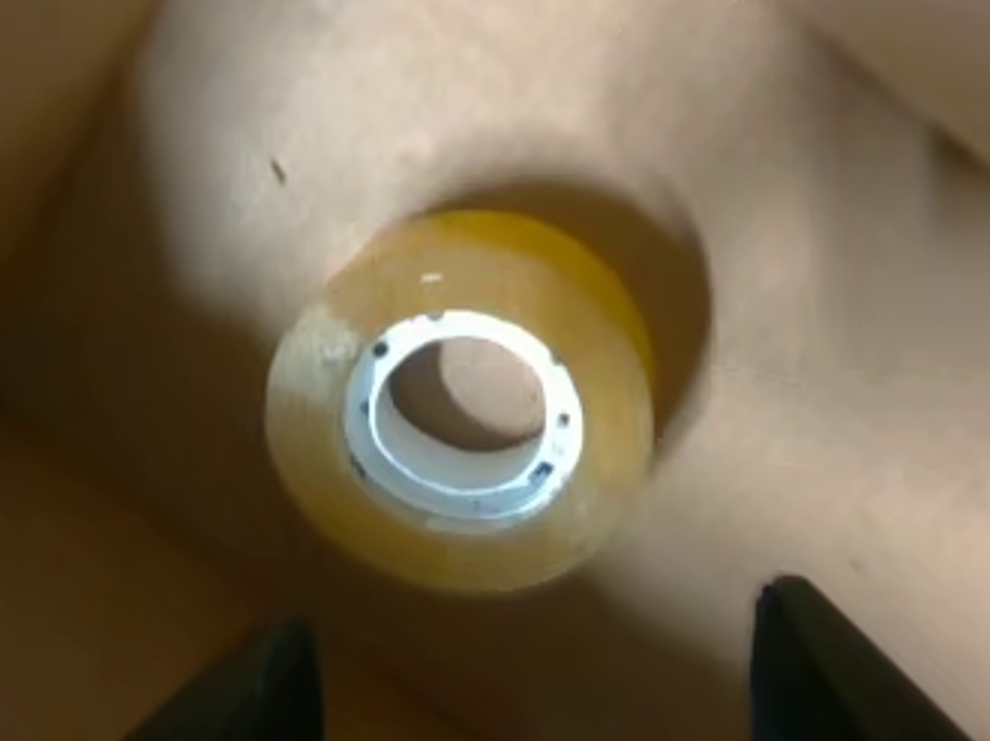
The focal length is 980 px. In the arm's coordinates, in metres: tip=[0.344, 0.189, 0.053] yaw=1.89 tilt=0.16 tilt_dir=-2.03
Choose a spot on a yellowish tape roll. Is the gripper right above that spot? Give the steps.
Yellowish tape roll: at (457, 403)
Where the gripper would land: (550, 460)
Gap right in the image: about -0.016 m
Gap up in the image: about 0.002 m
Image right, in the arm's axes = (cos(yaw), sin(yaw)) = (cos(1.89), sin(1.89)) = (-0.314, 0.949)
Image up, in the arm's axes = (-sin(yaw), cos(yaw)) = (-0.949, -0.314)
Move = gap right * image right + gap up * image up = -0.016 * (-0.314, 0.949) + 0.002 * (-0.949, -0.314) = (0.003, -0.016) m
Goal = tip + move = (0.344, 0.189) + (0.003, -0.016) = (0.347, 0.173) m
Distance to move = sqrt(0.003^2 + (-0.016)^2) = 0.016 m
Lined up (within 0.02 m)? 0.016 < 0.02, so yes
